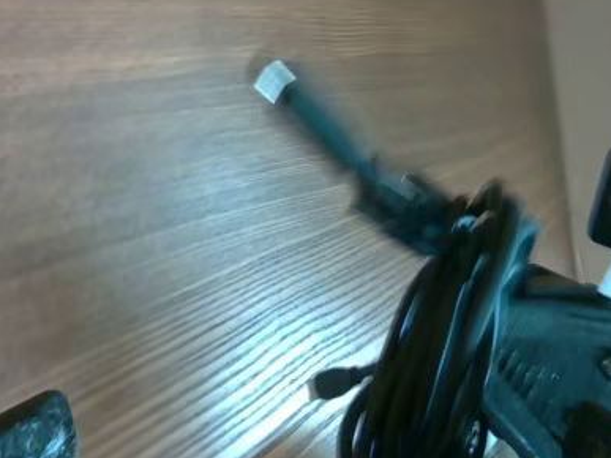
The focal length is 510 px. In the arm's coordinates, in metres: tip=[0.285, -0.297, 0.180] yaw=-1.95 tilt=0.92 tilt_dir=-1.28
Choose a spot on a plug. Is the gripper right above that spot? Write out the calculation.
Plug: at (275, 81)
Where the gripper would land: (16, 330)
Gap right in the picture ≈ 0.150 m
Gap up in the picture ≈ 0.157 m
Picture right, in the arm's axes = (cos(yaw), sin(yaw)) = (cos(-1.95), sin(-1.95)) = (-0.370, -0.929)
Picture up, in the arm's axes = (-sin(yaw), cos(yaw)) = (0.929, -0.370)
Move = gap right × picture right + gap up × picture up = 0.150 × (-0.370, -0.929) + 0.157 × (0.929, -0.370) = (0.090, -0.197) m
Target = tip + move = (0.285, -0.297) + (0.090, -0.197) = (0.375, -0.494) m
Distance to move = √(0.090² + (-0.197)²) = 0.217 m
Lined up (within 0.02 m)? 0.217 ≥ 0.02, so no
